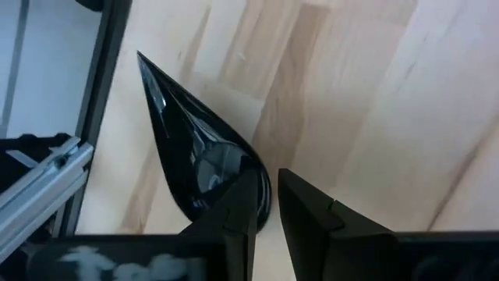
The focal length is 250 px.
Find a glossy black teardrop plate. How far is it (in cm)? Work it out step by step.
Pixel: (207, 155)
Edge pixels: (165, 174), (221, 119)
Size in the image = sqrt((221 - 165)^2 + (174 - 119)^2) = 78 px
True size ≈ 3.8 cm
Depth = focal length * true size / size in the image = 250 * 3.8 / 78 = 12.2 cm
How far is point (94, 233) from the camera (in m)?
0.173
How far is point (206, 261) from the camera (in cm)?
3.6
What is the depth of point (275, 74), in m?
0.117
